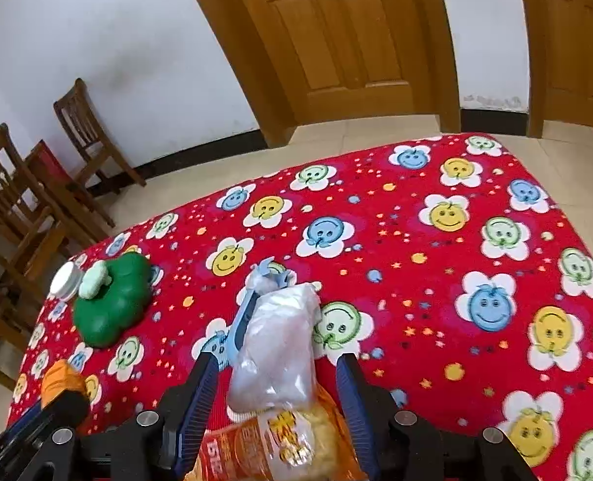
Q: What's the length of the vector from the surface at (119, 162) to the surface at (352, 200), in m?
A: 1.98 m
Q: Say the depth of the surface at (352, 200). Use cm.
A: 23 cm
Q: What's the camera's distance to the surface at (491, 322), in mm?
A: 130 mm
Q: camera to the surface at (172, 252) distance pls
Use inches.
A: 10 in
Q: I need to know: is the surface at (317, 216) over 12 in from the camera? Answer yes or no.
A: No
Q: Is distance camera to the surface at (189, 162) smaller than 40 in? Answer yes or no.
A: No
